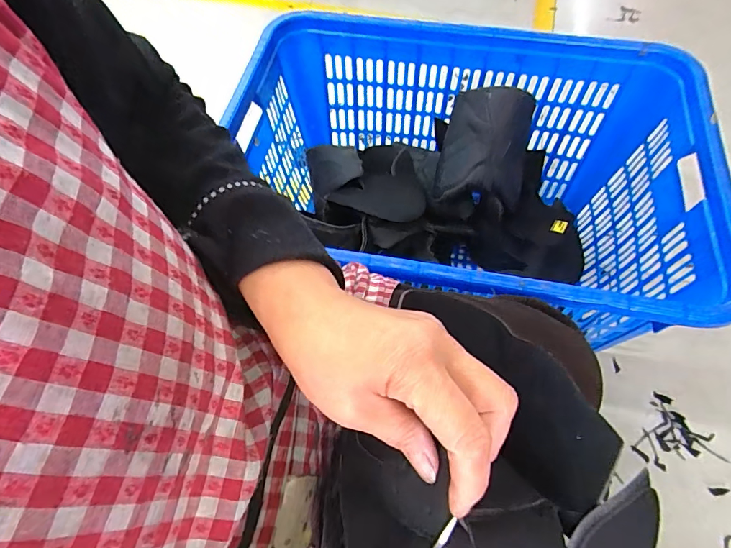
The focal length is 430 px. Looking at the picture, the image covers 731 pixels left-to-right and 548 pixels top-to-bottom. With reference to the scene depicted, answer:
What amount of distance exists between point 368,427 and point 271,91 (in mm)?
739

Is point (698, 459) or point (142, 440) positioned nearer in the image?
point (142, 440)

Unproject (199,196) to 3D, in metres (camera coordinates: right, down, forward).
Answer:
(-0.106, -0.049, 0.271)

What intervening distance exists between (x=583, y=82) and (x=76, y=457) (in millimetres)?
918

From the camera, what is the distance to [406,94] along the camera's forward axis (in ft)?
2.892

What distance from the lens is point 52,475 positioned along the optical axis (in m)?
0.136

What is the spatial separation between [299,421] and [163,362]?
0.509 ft

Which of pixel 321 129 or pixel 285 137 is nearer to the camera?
pixel 285 137

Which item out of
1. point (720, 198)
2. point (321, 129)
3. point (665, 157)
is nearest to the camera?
point (720, 198)

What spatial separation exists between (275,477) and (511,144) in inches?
26.65

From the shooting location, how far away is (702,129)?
64.3 centimetres

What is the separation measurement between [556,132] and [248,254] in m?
0.848

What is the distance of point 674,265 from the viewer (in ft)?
2.059

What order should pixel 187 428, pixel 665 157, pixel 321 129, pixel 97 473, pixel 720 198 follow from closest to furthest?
pixel 97 473 < pixel 187 428 < pixel 720 198 < pixel 665 157 < pixel 321 129

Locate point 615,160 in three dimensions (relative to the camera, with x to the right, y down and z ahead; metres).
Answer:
(0.504, -0.228, 0.857)

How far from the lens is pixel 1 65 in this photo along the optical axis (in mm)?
143

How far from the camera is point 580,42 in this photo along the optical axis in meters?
0.753

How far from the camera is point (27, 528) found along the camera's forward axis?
5.11 inches

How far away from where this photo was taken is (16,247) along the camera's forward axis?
5.22 inches

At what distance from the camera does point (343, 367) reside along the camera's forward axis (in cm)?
20.7

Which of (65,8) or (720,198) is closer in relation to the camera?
(65,8)

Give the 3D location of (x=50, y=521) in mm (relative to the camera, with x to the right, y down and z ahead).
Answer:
(-100, 78, 135)

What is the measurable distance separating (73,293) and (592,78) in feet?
2.951
